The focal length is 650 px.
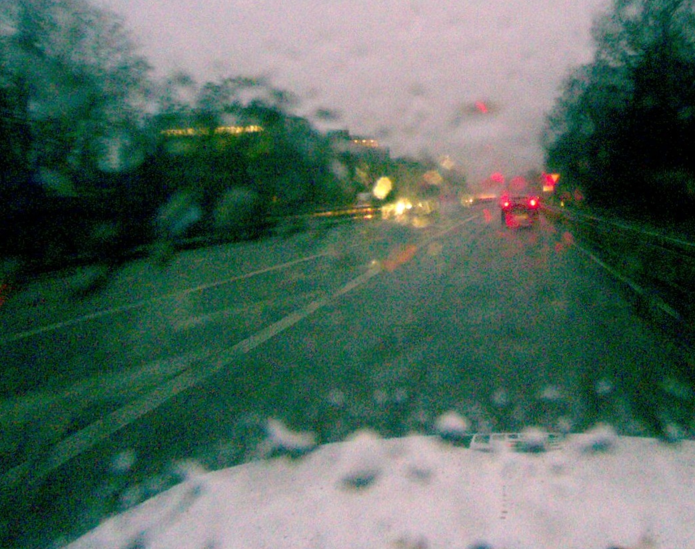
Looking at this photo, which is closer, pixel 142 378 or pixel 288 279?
pixel 142 378

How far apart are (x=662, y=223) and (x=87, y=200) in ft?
95.5

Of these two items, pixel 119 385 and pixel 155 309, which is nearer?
pixel 119 385

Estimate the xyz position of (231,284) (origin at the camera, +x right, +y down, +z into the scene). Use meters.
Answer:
(-2.05, 0.12, 13.56)

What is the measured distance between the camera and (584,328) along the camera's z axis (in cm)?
711

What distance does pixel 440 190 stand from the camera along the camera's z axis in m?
71.9

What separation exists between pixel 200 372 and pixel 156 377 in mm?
367

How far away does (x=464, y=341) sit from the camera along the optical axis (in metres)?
7.09

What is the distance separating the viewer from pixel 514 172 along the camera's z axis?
4600 cm

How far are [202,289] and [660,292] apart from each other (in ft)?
26.3

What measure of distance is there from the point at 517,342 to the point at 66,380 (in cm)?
421

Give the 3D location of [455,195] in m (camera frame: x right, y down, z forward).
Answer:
(12.51, -8.66, 71.70)

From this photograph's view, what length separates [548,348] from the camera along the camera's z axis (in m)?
6.54

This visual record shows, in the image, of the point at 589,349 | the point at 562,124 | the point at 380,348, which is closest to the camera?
the point at 589,349

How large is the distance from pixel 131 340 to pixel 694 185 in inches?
1125

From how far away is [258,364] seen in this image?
687 centimetres

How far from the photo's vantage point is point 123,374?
21.6 ft

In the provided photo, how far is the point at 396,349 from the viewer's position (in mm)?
6964

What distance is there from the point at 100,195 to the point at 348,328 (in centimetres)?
3287

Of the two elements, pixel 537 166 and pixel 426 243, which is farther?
pixel 537 166

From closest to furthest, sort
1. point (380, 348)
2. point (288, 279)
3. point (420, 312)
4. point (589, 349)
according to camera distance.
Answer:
point (589, 349), point (380, 348), point (420, 312), point (288, 279)

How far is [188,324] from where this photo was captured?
931cm

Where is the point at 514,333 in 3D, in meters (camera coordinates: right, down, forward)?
(1.86, 0.65, 6.96)
